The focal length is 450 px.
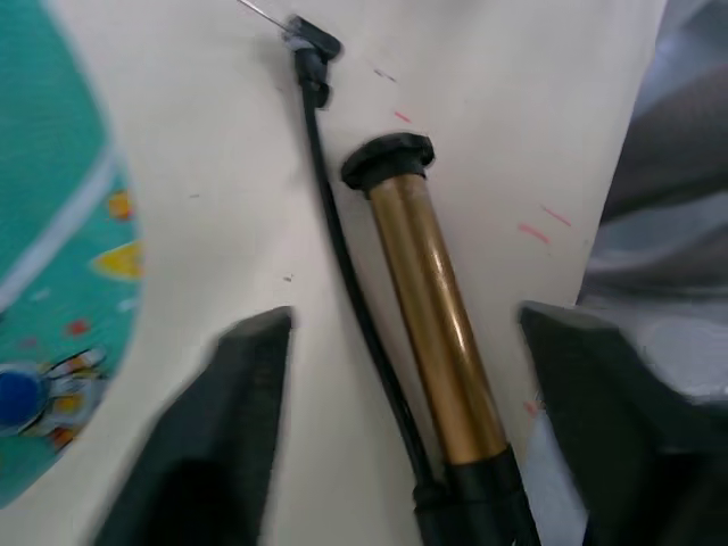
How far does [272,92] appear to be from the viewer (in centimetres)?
22.8

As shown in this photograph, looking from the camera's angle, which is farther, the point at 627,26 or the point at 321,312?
the point at 627,26

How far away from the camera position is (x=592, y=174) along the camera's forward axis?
27.1cm

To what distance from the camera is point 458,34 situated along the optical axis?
0.276 metres

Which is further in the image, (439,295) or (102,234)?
(439,295)

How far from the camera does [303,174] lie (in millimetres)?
221

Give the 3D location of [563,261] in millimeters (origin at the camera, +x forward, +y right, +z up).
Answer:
(249, 112, 7)

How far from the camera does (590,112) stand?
11.21 inches

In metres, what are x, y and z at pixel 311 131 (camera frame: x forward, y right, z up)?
(0.219, -0.026, 0.070)

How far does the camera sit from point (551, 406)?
0.085 meters

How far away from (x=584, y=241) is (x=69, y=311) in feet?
0.819

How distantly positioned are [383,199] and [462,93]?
0.110 metres

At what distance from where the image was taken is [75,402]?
13.0 cm

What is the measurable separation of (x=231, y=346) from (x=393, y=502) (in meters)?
0.149

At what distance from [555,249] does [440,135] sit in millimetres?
91

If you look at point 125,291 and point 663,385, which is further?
point 125,291

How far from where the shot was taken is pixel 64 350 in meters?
0.126

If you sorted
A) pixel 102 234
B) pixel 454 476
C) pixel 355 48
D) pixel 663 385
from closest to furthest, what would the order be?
pixel 663 385
pixel 102 234
pixel 454 476
pixel 355 48

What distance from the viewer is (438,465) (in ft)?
0.632

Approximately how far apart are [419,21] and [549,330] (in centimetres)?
24.7

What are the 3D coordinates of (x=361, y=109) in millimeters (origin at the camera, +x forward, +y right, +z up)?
(244, -2, 90)

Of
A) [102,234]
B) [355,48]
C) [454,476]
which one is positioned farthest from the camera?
[355,48]

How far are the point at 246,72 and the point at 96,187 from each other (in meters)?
0.130
